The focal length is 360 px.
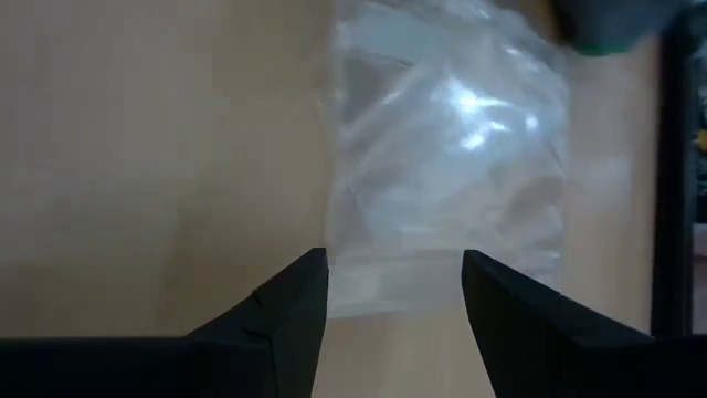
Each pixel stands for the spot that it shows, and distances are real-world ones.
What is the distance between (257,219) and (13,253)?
0.06m

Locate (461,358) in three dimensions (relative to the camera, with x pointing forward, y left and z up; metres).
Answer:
(0.171, -0.050, -0.076)

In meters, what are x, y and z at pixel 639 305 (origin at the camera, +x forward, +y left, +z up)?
(0.271, -0.215, -0.081)

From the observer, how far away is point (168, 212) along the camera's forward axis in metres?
0.11

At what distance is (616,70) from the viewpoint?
27.2 cm

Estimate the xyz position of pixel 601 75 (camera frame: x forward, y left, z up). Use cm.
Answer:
(25.9, -17.7, 9.0)

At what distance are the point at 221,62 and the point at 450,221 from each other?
0.12m

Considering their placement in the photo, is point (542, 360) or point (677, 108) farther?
point (677, 108)

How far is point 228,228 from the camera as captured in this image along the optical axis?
0.12 m

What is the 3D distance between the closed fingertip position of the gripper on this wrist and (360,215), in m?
0.04

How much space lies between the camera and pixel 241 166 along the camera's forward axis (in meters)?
0.12

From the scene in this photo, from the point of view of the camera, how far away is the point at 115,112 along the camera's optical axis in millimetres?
104

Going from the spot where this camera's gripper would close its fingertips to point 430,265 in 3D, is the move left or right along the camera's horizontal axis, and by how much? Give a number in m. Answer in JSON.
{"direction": "right", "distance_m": 0.023}

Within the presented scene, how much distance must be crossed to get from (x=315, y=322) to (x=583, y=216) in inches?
8.65

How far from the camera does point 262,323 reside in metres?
0.06

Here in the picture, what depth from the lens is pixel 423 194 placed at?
16.4cm

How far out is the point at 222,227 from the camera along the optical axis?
118 mm

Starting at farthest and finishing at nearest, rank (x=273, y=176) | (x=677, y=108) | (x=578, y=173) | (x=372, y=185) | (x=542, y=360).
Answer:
(x=677, y=108) → (x=578, y=173) → (x=372, y=185) → (x=273, y=176) → (x=542, y=360)

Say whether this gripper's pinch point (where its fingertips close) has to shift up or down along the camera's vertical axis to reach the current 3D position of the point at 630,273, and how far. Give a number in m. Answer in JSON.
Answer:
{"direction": "down", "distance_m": 0.037}

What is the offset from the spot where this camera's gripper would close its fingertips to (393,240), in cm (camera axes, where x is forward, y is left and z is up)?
(4.5, -0.5, 0.1)

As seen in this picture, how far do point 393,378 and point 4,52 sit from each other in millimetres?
166

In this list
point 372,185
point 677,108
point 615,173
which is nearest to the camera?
point 372,185

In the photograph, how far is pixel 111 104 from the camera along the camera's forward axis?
10.4cm

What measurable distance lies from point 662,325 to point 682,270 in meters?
0.04

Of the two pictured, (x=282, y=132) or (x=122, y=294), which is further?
(x=282, y=132)

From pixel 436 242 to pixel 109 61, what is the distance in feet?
0.46

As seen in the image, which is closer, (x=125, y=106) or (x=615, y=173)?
(x=125, y=106)
